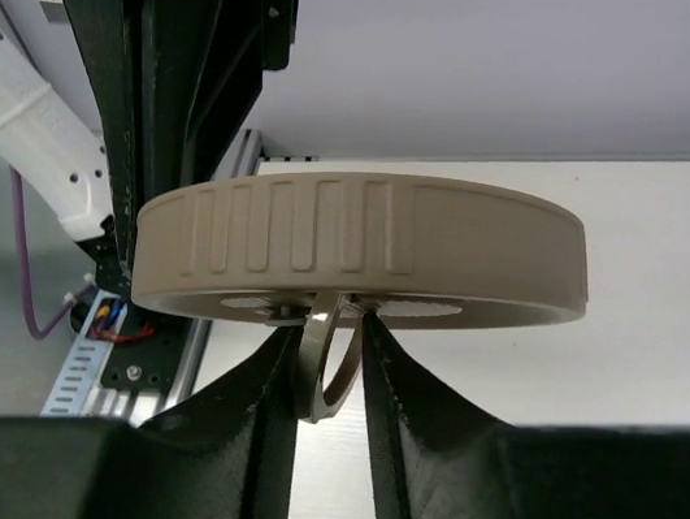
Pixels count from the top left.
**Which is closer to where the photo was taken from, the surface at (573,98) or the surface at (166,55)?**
the surface at (166,55)

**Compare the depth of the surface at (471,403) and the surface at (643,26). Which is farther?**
It's the surface at (643,26).

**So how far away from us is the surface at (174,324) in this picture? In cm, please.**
51.6 centimetres or so.

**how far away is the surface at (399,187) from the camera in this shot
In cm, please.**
About 9.0 centimetres from the camera.

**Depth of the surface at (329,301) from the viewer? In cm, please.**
Looks like 10.7 centimetres.

